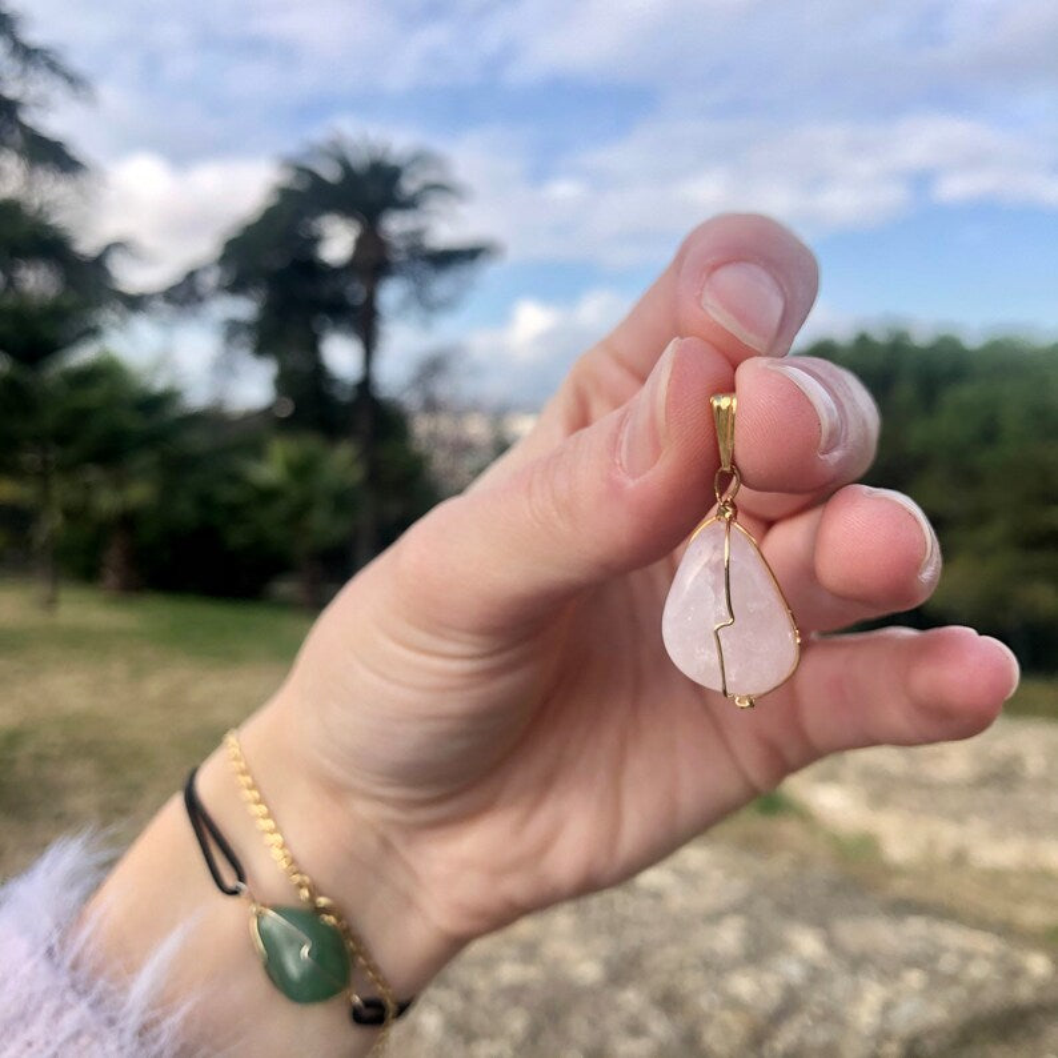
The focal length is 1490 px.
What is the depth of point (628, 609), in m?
0.266
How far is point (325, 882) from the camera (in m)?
0.253
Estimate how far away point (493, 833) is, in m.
0.263
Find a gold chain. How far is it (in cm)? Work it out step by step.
Location: (309, 888)
Endpoints: (224, 736), (392, 1024)
Span in the image = √((392 − 224)² + (1024 − 736)²) = 333 px
Actual span ≈ 5.7 cm
Depth = focal length × actual span ÷ span in the image = 1490 × 5.7 ÷ 333 = 25.5 cm
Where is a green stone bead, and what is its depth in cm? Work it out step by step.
Location: (301, 953)
Endpoints: (259, 906), (337, 993)
Span in the image = √((337 − 259)² + (993 − 906)²) = 117 px
Actual span ≈ 1.9 cm
Depth = focal length × actual span ÷ span in the image = 1490 × 1.9 ÷ 117 = 24.2 cm
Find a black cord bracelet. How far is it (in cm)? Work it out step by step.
Location: (237, 888)
Endpoints: (184, 784), (384, 1024)
Span in the image = √((384 − 184)² + (1024 − 784)²) = 312 px
Actual span ≈ 5.3 cm
Depth = focal length × actual span ÷ span in the image = 1490 × 5.3 ÷ 312 = 25.3 cm
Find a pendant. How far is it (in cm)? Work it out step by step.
Location: (728, 596)
Endpoints: (714, 396), (741, 708)
Span in the image = √((741 − 714)² + (708 − 396)²) = 313 px
Actual span ≈ 4.1 cm
Depth = focal length × actual span ÷ span in the image = 1490 × 4.1 ÷ 313 = 19.5 cm
